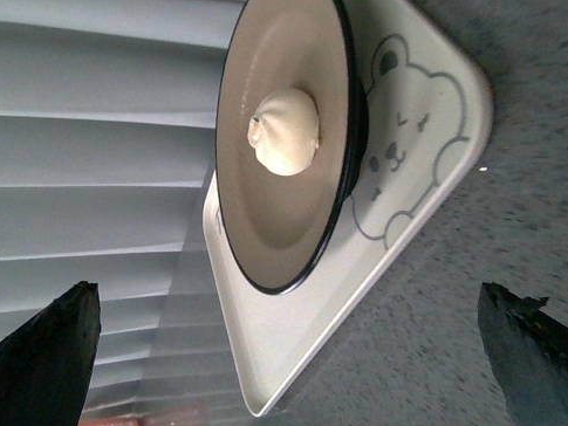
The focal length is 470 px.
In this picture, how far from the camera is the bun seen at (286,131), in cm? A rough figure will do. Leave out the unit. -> 30
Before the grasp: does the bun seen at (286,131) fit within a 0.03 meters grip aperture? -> no
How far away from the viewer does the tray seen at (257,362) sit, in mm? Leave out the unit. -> 453
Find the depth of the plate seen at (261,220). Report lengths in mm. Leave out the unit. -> 373
